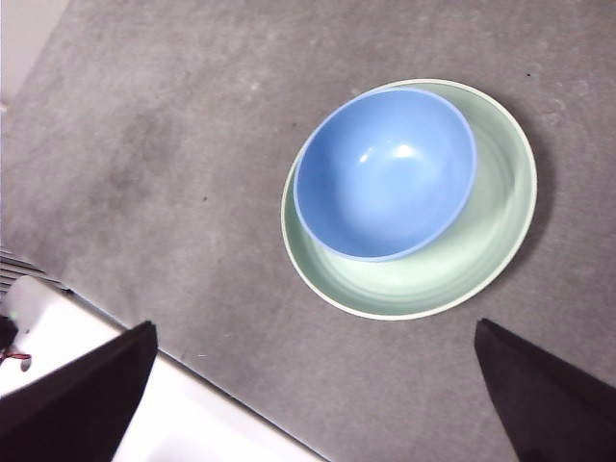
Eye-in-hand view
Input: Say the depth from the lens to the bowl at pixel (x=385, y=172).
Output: 0.372 m.
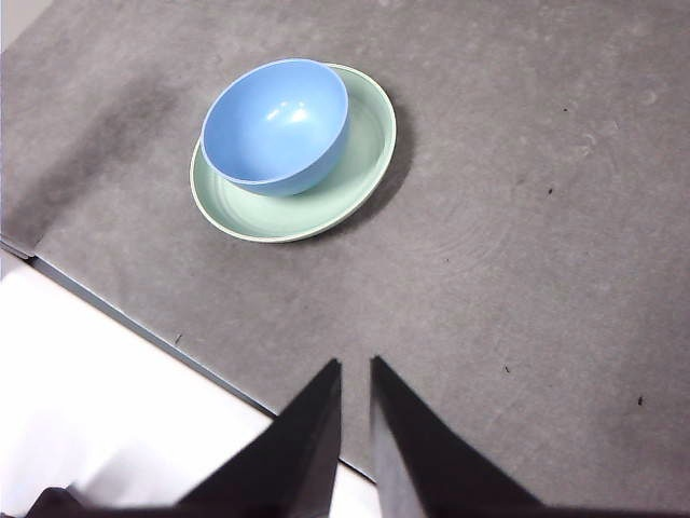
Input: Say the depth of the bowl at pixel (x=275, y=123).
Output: 0.472 m.
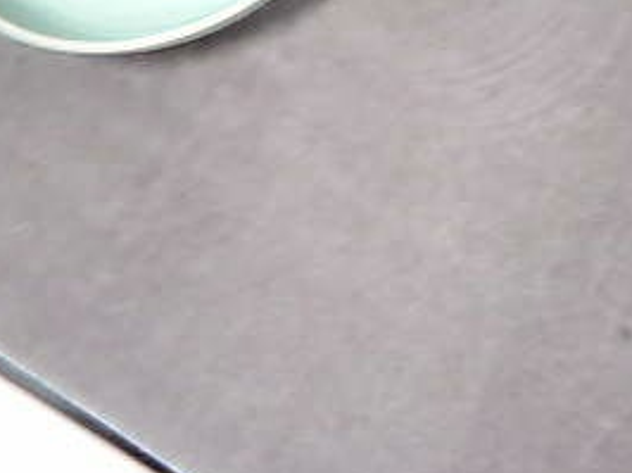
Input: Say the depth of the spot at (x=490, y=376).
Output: 0.349 m.
